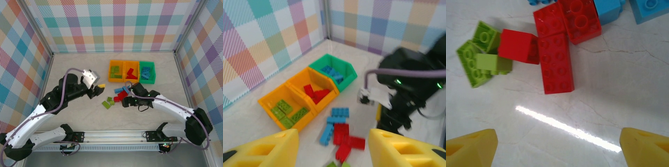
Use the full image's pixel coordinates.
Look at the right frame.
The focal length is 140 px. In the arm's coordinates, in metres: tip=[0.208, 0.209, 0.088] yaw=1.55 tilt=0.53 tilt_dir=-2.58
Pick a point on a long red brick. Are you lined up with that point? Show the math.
Long red brick: at (555, 62)
Spot straight below the gripper: (577, 111)
Error right in the image ≈ -0.019 m
Error up in the image ≈ 0.057 m
Image right, in the arm's axes = (cos(yaw), sin(yaw)) = (cos(1.55), sin(1.55)) = (0.021, 1.000)
Image up, in the arm's axes = (-sin(yaw), cos(yaw)) = (-1.000, 0.021)
Move = error right · image right + error up · image up = -0.019 · (0.021, 1.000) + 0.057 · (-1.000, 0.021) = (-0.057, -0.018) m
Goal = tip + move = (0.208, 0.209) + (-0.057, -0.018) = (0.151, 0.191) m
Distance to move = √((-0.057)² + (-0.018)²) = 0.060 m
Lined up (within 0.02 m)? 0.060 ≥ 0.02, so no
